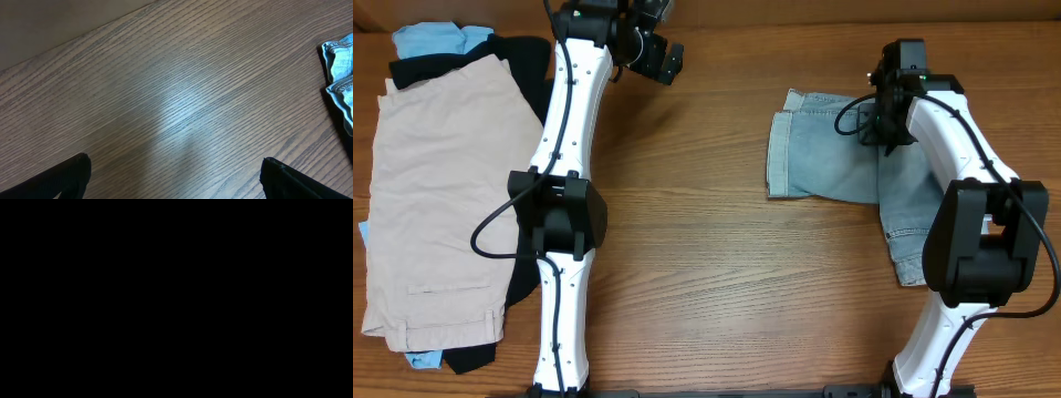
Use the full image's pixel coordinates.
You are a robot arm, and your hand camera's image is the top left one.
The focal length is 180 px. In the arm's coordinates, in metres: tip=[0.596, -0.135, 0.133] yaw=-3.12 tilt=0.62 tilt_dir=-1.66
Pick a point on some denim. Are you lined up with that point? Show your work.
Denim: pixel (341, 61)
Going straight down, the gripper lands at: (167, 143)
Offset right in the picture: about 0.240 m
Offset up in the picture: about 0.113 m
Picture right, in the arm's axes = (cos(yaw), sin(yaw)) = (cos(-3.12), sin(-3.12)) = (-1.000, -0.022)
Picture up, in the arm's axes = (-sin(yaw), cos(yaw)) = (0.022, -1.000)
Move = offset right * picture right + offset up * picture up = 0.240 * (-1.000, -0.022) + 0.113 * (0.022, -1.000) = (-0.238, -0.118) m
Goal = tip + move = (0.596, -0.135) + (-0.238, -0.118) = (0.358, -0.253) m
Distance to move = sqrt((-0.238)^2 + (-0.118)^2) = 0.266 m
Lined up (within 0.02 m)? 0.266 >= 0.02, so no
